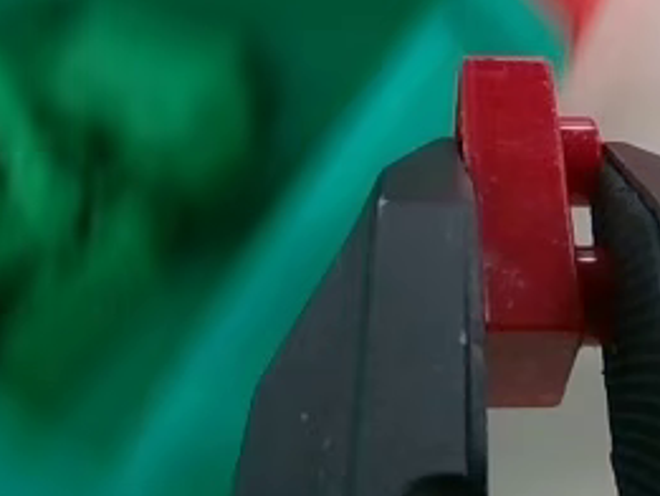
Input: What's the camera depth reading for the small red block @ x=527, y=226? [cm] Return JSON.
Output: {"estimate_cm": 9.0}
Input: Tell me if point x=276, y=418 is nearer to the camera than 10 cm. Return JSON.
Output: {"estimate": true}
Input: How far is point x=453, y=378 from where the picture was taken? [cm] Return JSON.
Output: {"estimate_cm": 6.4}
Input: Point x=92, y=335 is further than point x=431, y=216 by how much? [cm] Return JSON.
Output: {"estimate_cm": 10.0}
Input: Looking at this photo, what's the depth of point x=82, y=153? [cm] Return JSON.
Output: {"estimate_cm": 18.5}
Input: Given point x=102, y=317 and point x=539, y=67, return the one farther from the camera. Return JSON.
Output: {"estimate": "point x=102, y=317"}
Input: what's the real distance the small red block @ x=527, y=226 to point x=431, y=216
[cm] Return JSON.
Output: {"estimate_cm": 1.7}
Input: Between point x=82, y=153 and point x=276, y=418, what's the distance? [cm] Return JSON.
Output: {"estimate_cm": 13.0}
